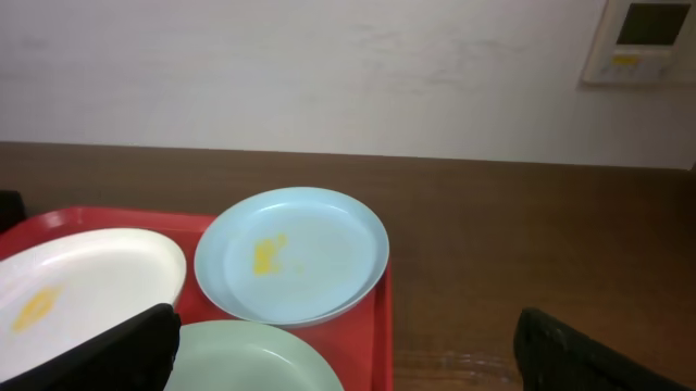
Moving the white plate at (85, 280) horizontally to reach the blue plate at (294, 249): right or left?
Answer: right
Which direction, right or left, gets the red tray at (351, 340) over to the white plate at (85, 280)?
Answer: left
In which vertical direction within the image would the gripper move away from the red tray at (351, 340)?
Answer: up
